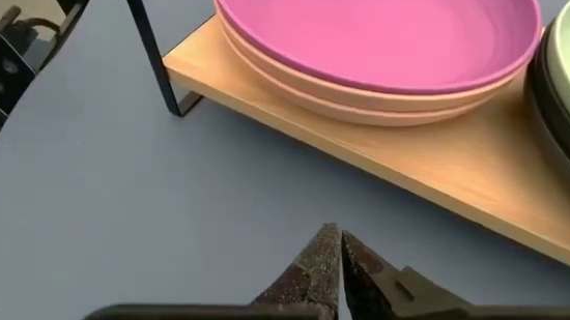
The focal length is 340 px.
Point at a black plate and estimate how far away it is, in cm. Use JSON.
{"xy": [547, 109], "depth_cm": 15.8}
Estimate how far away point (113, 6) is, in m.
0.304
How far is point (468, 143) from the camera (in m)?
0.198
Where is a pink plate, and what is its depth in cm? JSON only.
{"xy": [411, 41], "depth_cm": 20.3}
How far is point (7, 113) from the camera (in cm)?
22.2
